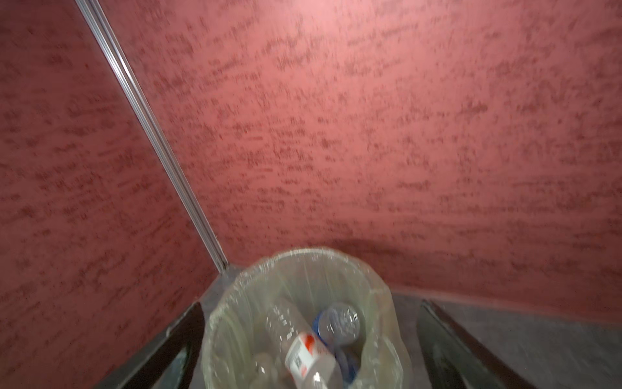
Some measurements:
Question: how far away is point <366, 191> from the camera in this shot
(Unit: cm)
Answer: The depth is 53.4 cm.

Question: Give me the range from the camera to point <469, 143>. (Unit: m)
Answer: Estimated at 0.411 m.

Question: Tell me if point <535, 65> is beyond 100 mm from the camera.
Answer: Yep

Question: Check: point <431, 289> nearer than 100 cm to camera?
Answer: Yep

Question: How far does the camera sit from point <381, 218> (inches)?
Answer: Close to 21.9 in.

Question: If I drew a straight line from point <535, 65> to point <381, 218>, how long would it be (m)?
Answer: 0.369 m or so.

